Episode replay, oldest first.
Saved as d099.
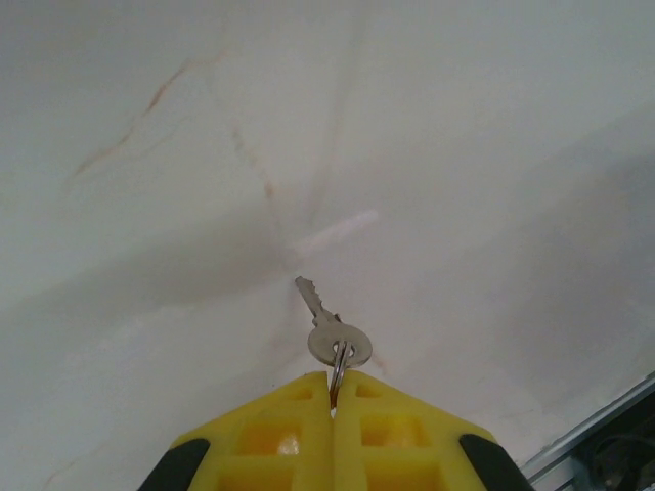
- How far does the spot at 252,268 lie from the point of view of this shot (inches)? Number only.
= 4.5
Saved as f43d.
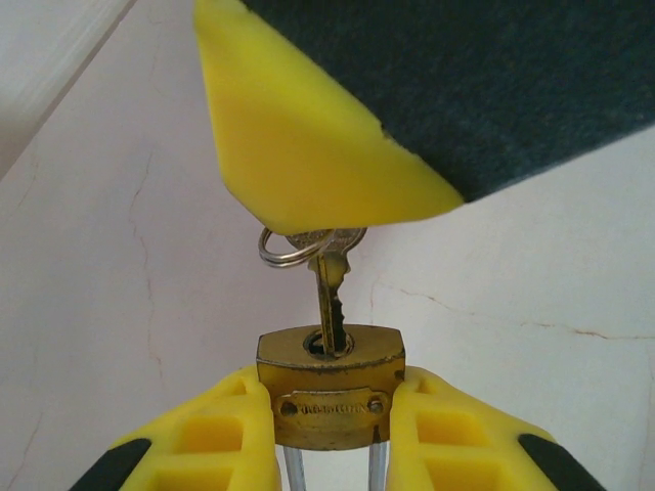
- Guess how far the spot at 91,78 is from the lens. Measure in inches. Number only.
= 19.1
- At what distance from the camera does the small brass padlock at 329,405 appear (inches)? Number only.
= 3.1
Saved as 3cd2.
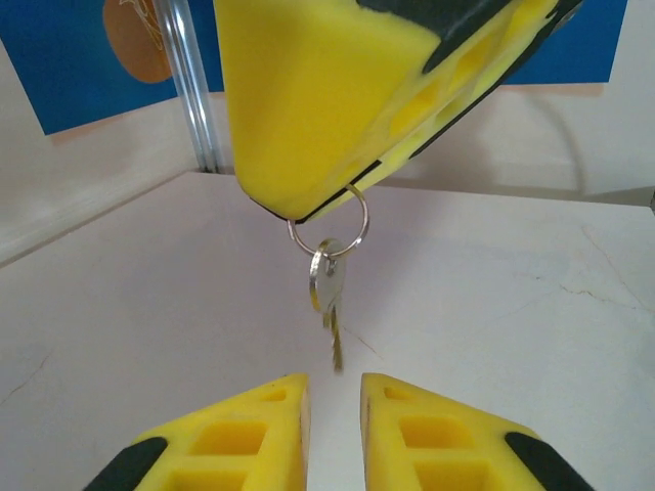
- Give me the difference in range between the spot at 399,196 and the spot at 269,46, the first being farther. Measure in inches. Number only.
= 19.6
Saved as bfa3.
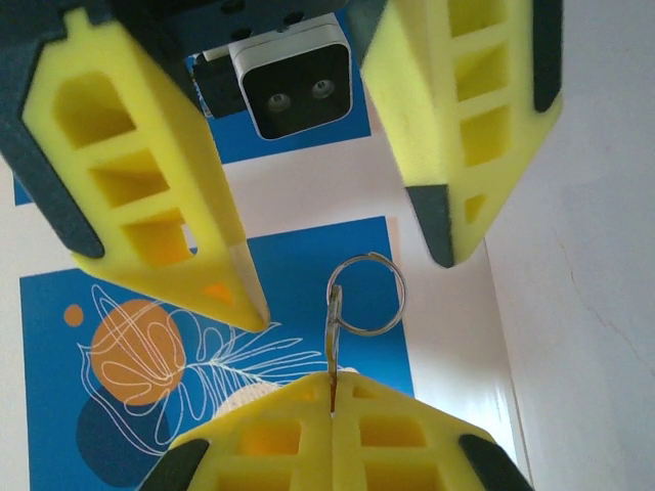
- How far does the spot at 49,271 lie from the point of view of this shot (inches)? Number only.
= 23.9
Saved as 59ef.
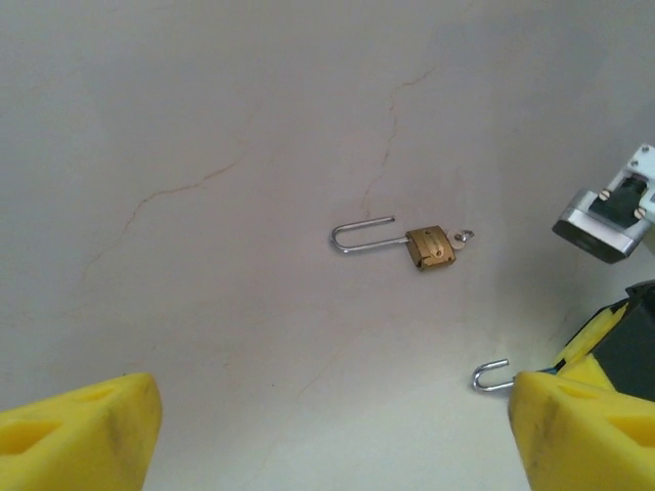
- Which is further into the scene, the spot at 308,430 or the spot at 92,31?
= spot at 92,31
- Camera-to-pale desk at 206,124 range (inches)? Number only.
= 12.6
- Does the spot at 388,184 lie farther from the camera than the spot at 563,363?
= yep
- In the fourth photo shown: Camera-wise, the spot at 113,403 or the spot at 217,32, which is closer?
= spot at 217,32
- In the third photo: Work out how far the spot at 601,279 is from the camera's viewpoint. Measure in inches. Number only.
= 14.0
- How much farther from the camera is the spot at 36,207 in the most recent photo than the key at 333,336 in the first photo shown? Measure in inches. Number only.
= 6.4
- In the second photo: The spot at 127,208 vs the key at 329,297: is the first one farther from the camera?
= yep
